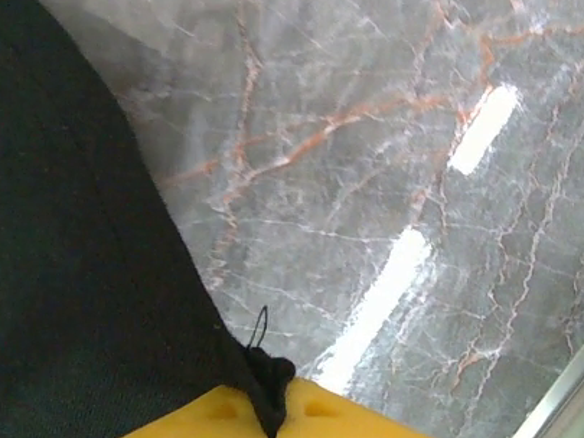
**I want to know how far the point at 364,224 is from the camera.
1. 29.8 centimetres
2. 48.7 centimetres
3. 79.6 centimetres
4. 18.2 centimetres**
4

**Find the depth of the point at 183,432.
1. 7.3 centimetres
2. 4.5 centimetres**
1

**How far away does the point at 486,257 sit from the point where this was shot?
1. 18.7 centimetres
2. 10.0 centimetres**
1

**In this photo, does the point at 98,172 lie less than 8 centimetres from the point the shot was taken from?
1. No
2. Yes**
1

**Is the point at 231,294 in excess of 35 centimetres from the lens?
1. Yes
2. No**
2

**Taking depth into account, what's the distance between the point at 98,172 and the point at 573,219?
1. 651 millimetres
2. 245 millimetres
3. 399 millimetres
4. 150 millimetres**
4

